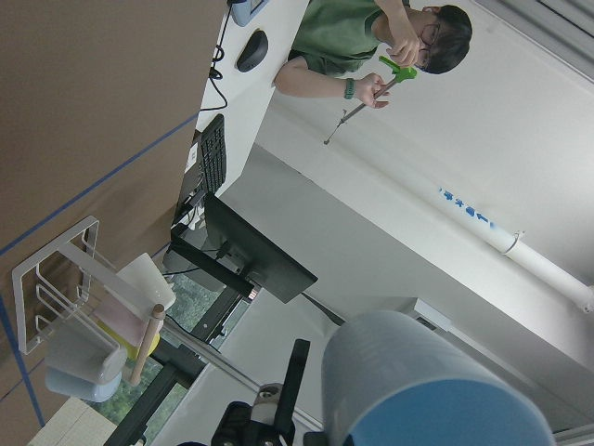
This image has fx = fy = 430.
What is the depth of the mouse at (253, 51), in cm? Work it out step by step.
Physical size ≈ 10.1 cm
Edges: (242, 71), (265, 34)
Apparent size = √((265 − 242)² + (71 − 34)²) = 44 px
Distance = focal length × physical size ÷ apparent size = 430 × 10.1 ÷ 44 = 98.7 cm
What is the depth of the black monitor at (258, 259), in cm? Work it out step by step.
Physical size ≈ 31.9 cm
Edges: (204, 216), (300, 293)
Apparent size = √((300 − 204)² + (293 − 216)²) = 123 px
Distance = focal length × physical size ÷ apparent size = 430 × 31.9 ÷ 123 = 111.5 cm
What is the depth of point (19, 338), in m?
0.64
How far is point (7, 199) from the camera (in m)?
0.44
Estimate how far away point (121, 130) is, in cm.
55.3
